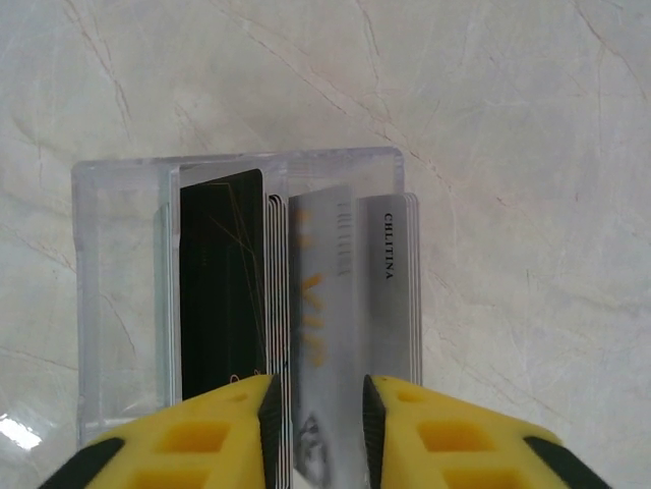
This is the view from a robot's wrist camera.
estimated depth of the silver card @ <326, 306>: 11.4 cm
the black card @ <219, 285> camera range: 12.1 cm
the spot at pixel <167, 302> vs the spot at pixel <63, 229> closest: the spot at pixel <167, 302>
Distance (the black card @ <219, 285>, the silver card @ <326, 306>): 3.3 cm
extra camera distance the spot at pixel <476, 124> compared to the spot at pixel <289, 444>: 6.8 cm
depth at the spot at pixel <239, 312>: 11.6 cm
